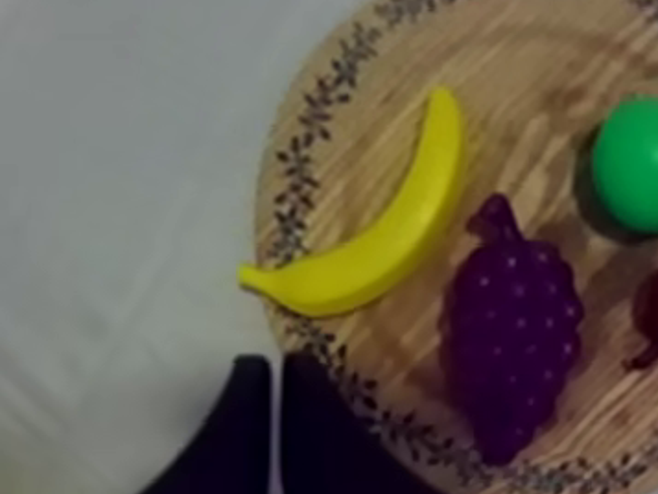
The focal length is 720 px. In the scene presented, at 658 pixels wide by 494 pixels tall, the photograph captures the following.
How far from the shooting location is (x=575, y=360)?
0.349 m

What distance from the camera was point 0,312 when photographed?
1.508 ft

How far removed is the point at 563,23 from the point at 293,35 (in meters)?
0.169

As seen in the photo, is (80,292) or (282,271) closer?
(282,271)

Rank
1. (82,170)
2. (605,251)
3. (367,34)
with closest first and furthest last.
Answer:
(605,251) < (367,34) < (82,170)

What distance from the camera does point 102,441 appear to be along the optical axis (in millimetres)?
434

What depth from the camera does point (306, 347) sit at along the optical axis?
0.403m

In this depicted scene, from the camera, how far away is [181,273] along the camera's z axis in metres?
0.435

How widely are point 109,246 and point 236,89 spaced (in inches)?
5.12

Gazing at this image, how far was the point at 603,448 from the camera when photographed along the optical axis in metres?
0.367

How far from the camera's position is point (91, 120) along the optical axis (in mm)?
459

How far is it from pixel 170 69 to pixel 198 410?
0.221 meters

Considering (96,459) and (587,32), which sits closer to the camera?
(587,32)

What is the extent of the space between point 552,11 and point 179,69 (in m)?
0.241

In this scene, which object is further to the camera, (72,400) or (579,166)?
(72,400)

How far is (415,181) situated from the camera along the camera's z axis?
378 mm

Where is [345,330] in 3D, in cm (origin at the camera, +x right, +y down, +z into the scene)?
(0.9, 4.7, 40.2)

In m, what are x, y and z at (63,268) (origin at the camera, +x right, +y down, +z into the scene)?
(-0.176, 0.014, 0.452)

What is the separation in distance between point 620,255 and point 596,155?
6.4cm

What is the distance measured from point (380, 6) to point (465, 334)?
0.670 feet

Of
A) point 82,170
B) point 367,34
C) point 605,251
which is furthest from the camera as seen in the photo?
point 82,170

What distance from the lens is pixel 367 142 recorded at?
1.364 feet

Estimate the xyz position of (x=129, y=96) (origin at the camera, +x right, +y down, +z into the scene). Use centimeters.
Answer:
(-13.2, -10.1, 45.6)
